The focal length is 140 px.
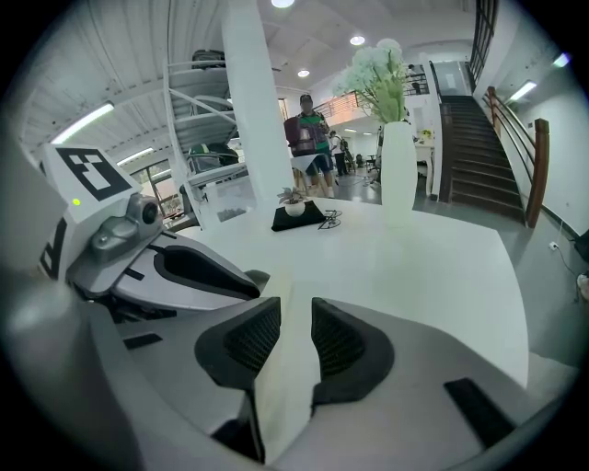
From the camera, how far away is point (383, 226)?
28.0 centimetres

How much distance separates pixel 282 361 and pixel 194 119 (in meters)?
1.261

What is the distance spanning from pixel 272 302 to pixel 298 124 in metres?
1.770

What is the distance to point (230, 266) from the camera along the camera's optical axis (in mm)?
127

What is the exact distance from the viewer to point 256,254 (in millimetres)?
277

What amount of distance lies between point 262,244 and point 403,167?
0.327 metres

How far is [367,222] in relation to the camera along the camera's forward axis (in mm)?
312

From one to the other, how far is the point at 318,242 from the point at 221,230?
0.363m

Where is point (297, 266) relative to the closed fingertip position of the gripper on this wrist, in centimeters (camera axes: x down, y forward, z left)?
(0.4, 11.6, -1.0)

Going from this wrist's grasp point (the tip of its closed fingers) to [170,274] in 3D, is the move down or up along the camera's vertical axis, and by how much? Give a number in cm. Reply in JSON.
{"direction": "up", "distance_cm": 2.2}

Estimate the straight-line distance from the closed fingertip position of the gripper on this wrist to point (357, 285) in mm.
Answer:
106

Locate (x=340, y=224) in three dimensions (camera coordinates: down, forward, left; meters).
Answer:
(-0.015, 0.323, -0.108)

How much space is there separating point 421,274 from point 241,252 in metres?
0.327

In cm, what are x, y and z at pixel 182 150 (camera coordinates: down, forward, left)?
(-90.7, 117.9, 126.5)

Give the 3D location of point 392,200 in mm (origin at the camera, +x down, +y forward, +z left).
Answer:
(-63, 247, -197)

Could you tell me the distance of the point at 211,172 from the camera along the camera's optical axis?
846 millimetres

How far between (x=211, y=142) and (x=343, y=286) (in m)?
1.881

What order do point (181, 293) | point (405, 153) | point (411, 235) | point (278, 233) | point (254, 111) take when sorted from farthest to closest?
point (254, 111), point (278, 233), point (411, 235), point (405, 153), point (181, 293)

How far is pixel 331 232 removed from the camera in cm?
30.2

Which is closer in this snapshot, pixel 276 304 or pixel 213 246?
pixel 276 304

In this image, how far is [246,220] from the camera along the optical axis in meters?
0.500

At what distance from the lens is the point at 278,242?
1.002 ft

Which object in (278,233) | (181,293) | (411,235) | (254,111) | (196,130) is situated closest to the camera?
(181,293)

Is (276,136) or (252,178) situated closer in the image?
(276,136)

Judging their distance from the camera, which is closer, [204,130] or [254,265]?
[254,265]

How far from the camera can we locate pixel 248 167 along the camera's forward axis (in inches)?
35.98

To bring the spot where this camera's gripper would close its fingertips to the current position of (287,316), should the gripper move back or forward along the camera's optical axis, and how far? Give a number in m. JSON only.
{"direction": "forward", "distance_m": 0.038}
